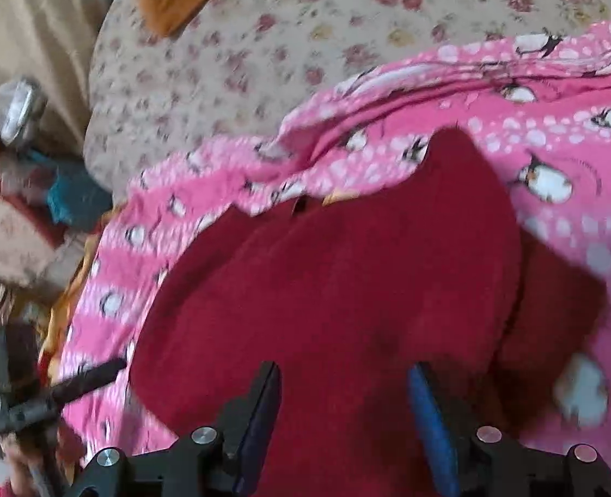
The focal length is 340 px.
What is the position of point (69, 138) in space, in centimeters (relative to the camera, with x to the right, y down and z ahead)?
(-97.5, -47.6, 108.4)

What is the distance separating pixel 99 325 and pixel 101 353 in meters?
0.06

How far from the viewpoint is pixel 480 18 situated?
25.4cm

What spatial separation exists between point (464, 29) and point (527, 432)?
359 mm

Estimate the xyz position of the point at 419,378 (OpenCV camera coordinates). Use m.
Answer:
(0.038, 0.043, 0.101)

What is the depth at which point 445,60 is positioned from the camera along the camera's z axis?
0.856 ft

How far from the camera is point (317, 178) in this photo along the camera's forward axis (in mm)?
394

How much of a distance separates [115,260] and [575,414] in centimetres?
70.9

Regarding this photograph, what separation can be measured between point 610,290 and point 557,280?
0.133 feet

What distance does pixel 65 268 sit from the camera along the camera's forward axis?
1.33 meters

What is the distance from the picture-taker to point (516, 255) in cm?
13.7

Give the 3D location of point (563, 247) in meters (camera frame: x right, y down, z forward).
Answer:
(0.149, -0.005, 0.154)

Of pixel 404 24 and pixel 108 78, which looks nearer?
pixel 404 24

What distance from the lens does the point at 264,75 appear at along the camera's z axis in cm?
42.2

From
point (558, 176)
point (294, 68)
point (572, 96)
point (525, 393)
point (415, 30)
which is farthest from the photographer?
point (294, 68)

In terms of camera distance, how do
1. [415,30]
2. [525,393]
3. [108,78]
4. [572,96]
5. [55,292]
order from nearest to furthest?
[525,393] → [572,96] → [415,30] → [108,78] → [55,292]

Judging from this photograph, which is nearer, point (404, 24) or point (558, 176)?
point (558, 176)

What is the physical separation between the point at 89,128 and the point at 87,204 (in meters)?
0.30

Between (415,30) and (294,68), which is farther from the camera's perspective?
(294,68)

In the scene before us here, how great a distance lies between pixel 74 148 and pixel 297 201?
1.27m

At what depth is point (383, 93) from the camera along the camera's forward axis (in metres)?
0.31

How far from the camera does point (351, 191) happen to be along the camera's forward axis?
0.34 m

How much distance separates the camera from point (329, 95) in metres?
0.35
